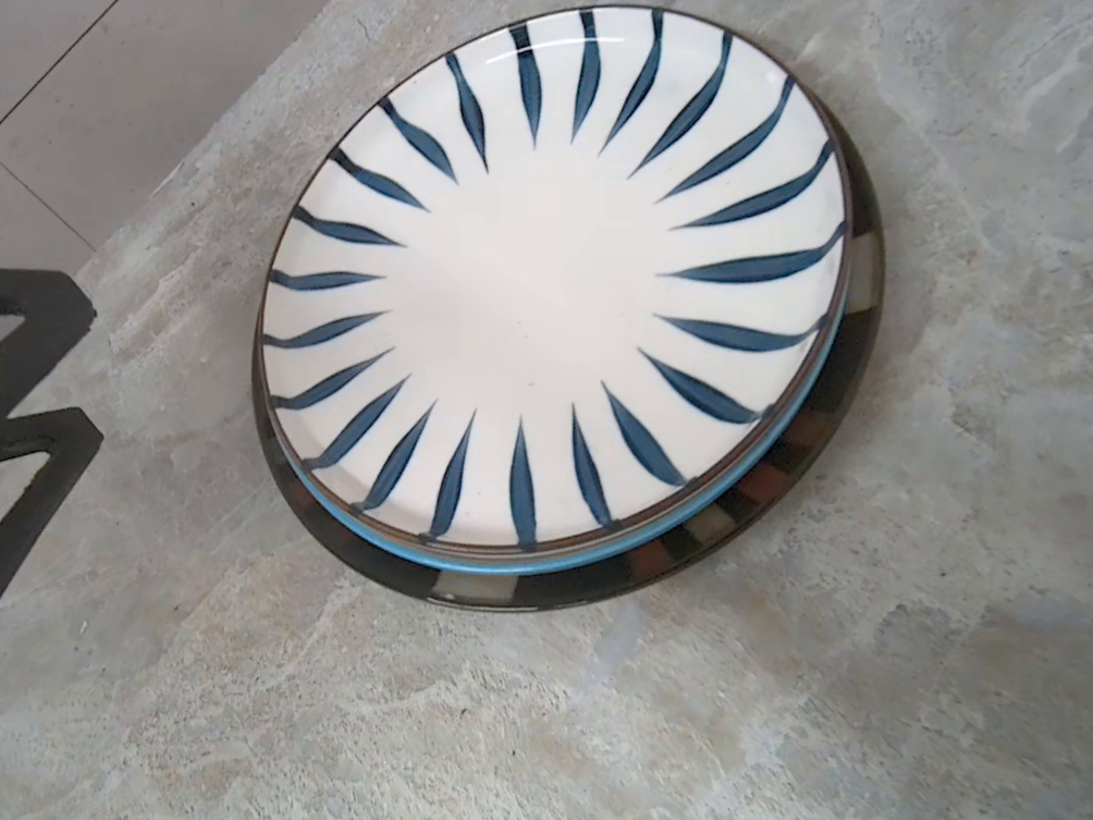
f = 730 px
width (the striped plate): 20 centimeters
